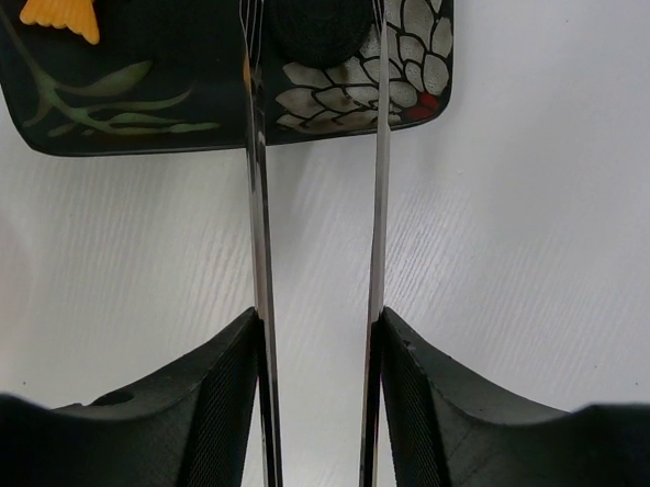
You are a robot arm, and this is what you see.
The photo places the dark floral plate located at (141, 114) at a depth of 19.3 cm.
Judging by eye, point (338, 133) is 19.1 cm from the camera.
From where the picture was taken, point (227, 166) is about 21.7 cm away.
